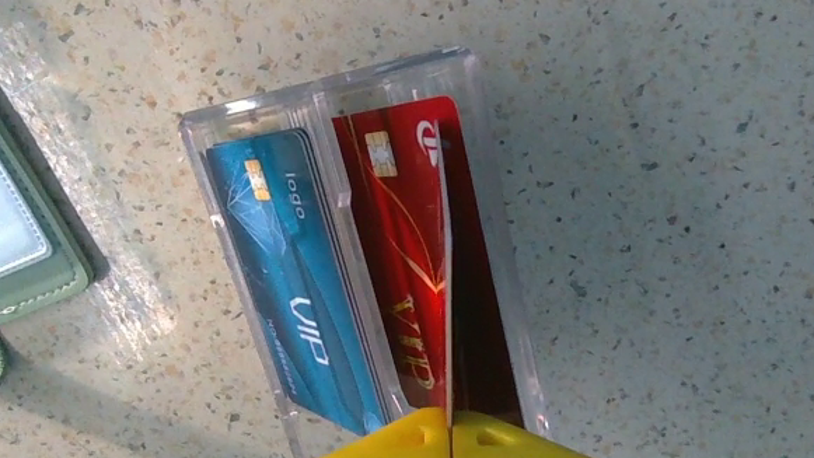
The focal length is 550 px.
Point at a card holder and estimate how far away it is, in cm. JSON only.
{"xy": [42, 268], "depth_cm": 16.7}
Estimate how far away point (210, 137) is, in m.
0.163
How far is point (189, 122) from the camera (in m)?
0.162
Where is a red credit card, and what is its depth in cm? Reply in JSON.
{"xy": [388, 146], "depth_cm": 12.6}
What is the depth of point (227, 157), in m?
0.151
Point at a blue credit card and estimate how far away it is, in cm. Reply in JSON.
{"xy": [266, 181], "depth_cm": 13.9}
